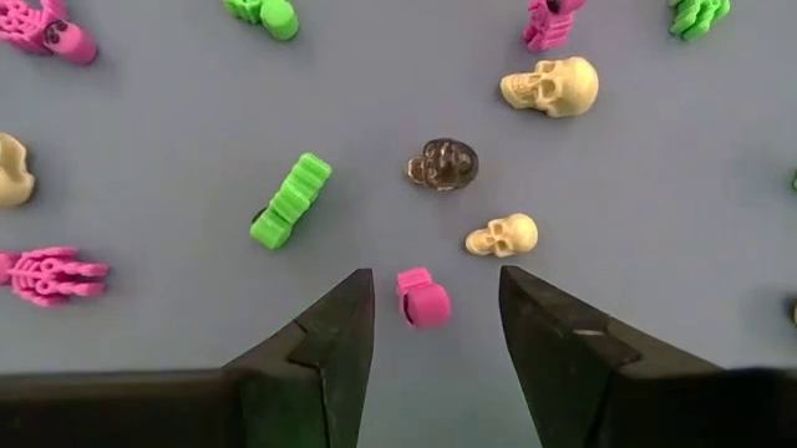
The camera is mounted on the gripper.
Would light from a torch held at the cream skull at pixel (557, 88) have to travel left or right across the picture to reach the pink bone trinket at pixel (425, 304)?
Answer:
left
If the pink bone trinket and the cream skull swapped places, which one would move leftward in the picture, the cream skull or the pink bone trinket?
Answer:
the cream skull
